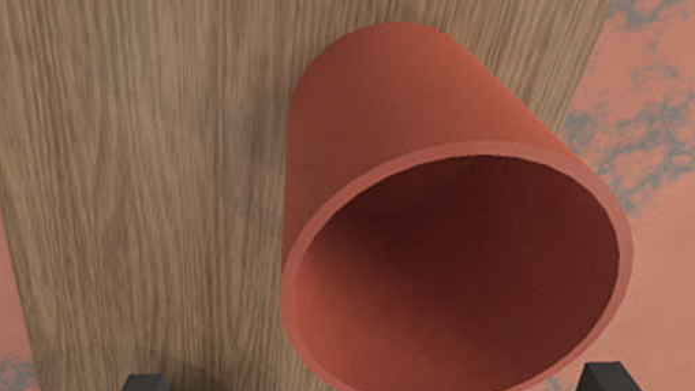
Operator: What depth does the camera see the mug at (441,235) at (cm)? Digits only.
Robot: 19.5
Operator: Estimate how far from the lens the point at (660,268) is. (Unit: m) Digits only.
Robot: 0.256
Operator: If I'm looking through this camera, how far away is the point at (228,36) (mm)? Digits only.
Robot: 178
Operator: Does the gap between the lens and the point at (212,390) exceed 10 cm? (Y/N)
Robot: Y
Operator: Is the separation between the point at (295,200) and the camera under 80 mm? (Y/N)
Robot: N
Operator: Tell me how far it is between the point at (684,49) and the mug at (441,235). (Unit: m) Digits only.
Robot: 0.115
